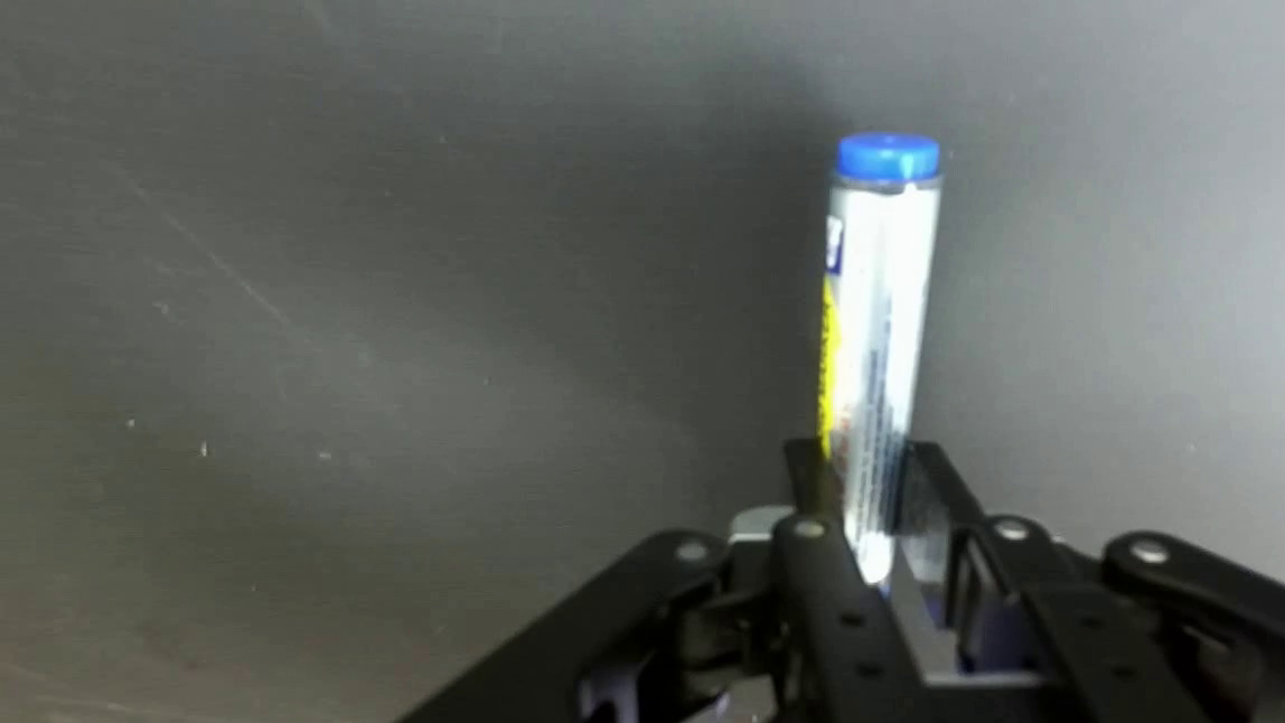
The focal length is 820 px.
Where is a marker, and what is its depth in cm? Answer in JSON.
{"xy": [882, 216], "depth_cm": 13.6}
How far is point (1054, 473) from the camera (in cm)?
19.9
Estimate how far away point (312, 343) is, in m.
0.19
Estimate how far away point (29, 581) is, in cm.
23.5
